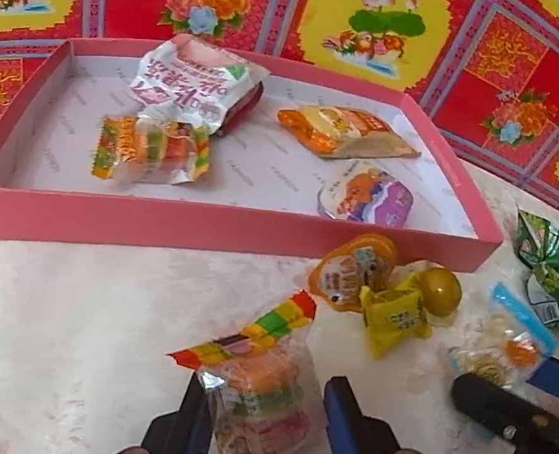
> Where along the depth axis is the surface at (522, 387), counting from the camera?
I'd estimate 16.1 centimetres.
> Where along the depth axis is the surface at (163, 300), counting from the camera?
I'd estimate 14.2 centimetres.
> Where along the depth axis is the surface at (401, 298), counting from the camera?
I'd estimate 15.2 centimetres.
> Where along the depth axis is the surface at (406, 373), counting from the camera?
I'd estimate 15.1 centimetres.
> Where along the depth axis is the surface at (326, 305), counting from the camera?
I'd estimate 16.3 centimetres.
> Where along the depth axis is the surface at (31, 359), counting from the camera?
I'd estimate 10.8 centimetres.
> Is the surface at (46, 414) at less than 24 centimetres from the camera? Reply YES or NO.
YES
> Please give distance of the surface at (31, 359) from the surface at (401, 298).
Around 14.5 centimetres, point to point.
